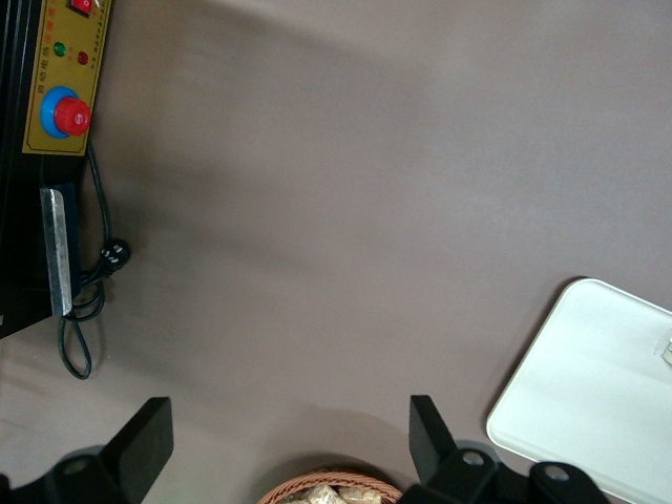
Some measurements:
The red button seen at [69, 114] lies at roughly 43.3 centimeters from the camera.
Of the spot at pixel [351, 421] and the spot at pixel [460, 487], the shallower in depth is the spot at pixel [460, 487].
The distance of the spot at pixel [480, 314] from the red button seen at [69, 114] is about 52.8 centimeters.
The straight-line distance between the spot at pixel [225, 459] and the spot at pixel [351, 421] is 19.4 centimeters.
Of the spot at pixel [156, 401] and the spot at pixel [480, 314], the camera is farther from the spot at pixel [480, 314].
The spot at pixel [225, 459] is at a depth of 58.5 centimeters.
